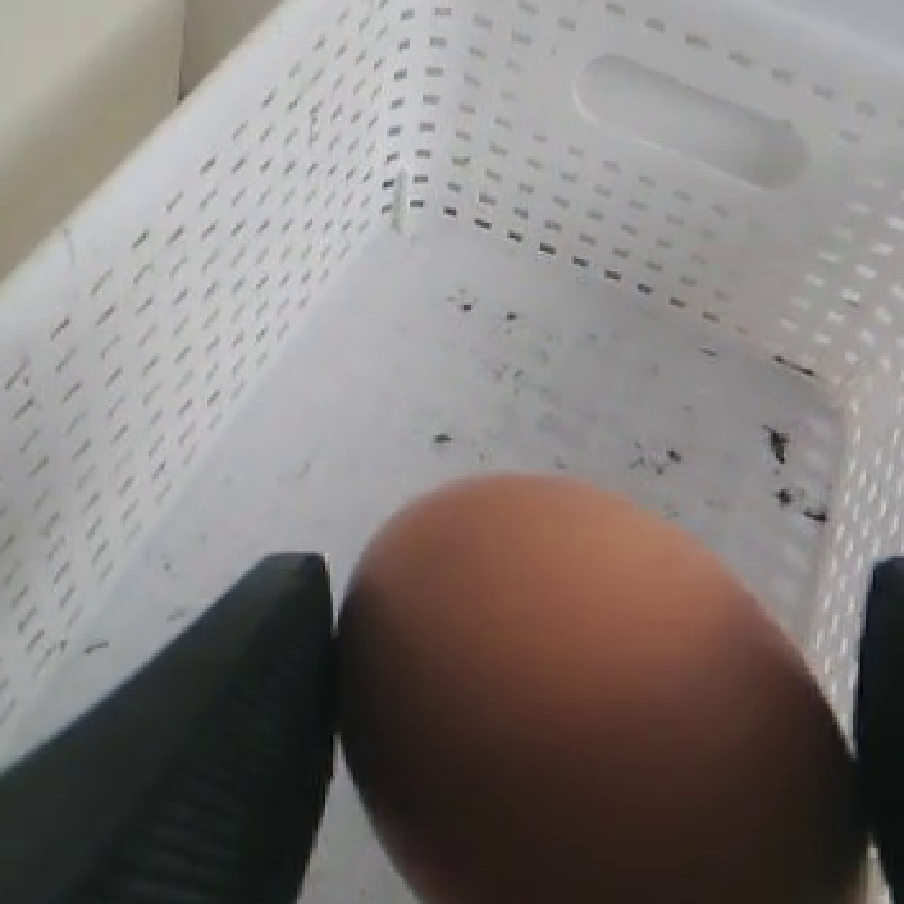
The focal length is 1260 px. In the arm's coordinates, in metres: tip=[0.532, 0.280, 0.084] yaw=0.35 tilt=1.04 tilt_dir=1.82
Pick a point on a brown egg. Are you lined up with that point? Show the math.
Brown egg: at (592, 718)
Spot straight below the gripper: (607, 651)
Gap right in the picture ≈ -0.004 m
Gap up in the picture ≈ -0.011 m
Picture right, in the arm's axes = (cos(yaw), sin(yaw)) = (cos(0.35), sin(0.35)) = (0.939, 0.343)
Picture up, in the arm's axes = (-sin(yaw), cos(yaw)) = (-0.343, 0.939)
Move = gap right * picture right + gap up * picture up = -0.004 * (0.939, 0.343) + (-0.011) * (-0.343, 0.939) = (0.000, -0.012) m
Target = tip + move = (0.532, 0.280) + (0.000, -0.012) = (0.532, 0.268) m
Distance to move = sqrt(0.000^2 + (-0.012)^2) = 0.012 m
Lined up (within 0.02 m)? 0.012 < 0.02, so yes
